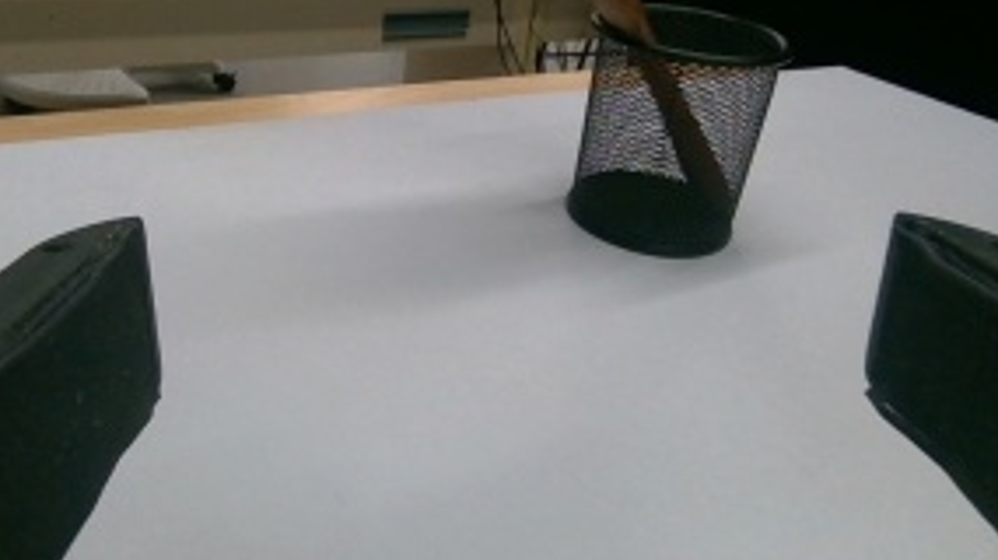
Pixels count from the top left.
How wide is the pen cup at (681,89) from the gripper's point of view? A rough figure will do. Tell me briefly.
Close to 0.08 m.
